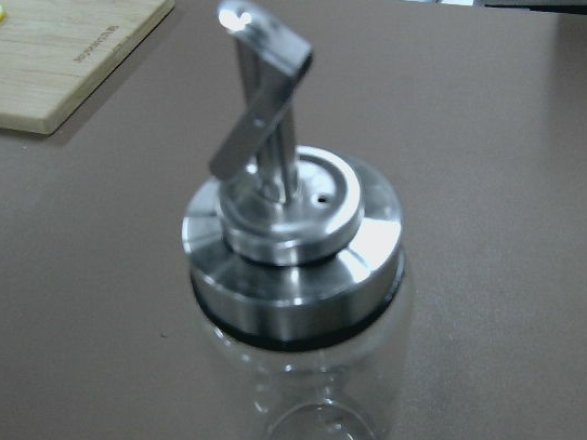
Could you estimate how far the spot at pixel (x=407, y=424) is from the camera? In centimeters, please. Just the number. 24.1
Depth order question: does the spot at pixel (x=88, y=349) come after the spot at pixel (x=24, y=254) going away from the camera? No
Give the depth of the spot at pixel (x=132, y=293) relative to the camera. In centimeters, please. Just the number. 30.6
Can you estimate how far the spot at pixel (x=132, y=293) is from the spot at pixel (x=17, y=21)? In centimeters, please. Just the number. 39.8
is the spot at pixel (x=218, y=187) behind the spot at pixel (x=17, y=21) depth-wise No
How far are the spot at pixel (x=407, y=424) and the spot at pixel (x=24, y=254) from each other? In centimeters, please. Just the number. 26.3
